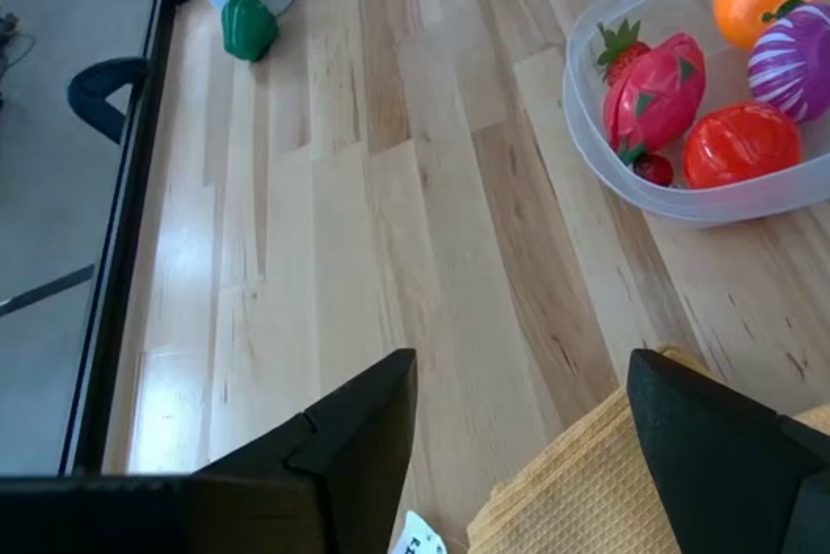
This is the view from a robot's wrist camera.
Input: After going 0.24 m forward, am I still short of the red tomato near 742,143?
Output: No
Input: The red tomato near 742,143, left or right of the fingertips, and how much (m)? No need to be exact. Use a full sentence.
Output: Centering the tool tip on the red tomato near 742,143 calls for a sideways translation of 0.12 m to the right.
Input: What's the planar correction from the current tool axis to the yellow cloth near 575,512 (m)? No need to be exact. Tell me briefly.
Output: It's 0.03 m to the right and 0.11 m down.
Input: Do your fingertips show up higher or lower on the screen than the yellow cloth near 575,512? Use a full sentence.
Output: In the image, the fingertips appear higher than the yellow cloth near 575,512.
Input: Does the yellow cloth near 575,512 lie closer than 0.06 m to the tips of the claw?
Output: No
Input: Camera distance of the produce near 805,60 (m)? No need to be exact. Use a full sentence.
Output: From the viewpoint of this photo, the produce near 805,60 is 0.24 m away.
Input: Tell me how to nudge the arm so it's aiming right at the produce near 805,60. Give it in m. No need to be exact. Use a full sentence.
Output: You point straight at the produce near 805,60 after moving 0.14 m to the right and 0.08 m up.
